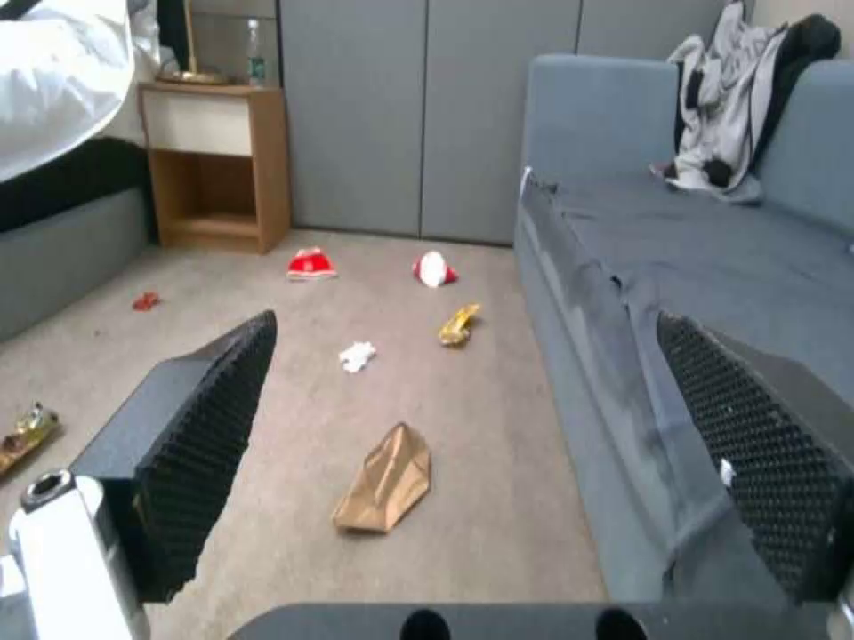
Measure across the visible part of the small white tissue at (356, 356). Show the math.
True size ≈ 8.8 cm
Edges: (343, 366), (372, 345)
Size in the image = √((372 − 343)² + (366 − 345)²) = 36 px
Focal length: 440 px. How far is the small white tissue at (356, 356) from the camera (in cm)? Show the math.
Depth = focal length × true size ÷ size in the image = 440 × 8.8 ÷ 36 = 107.6 cm
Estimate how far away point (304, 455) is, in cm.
77.9
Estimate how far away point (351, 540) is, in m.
0.643
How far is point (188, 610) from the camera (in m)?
0.542
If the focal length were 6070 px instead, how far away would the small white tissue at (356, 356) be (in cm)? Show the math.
Depth = focal length × true size ÷ size in the image = 6070 × 8.8 ÷ 36 = 1483.8 cm
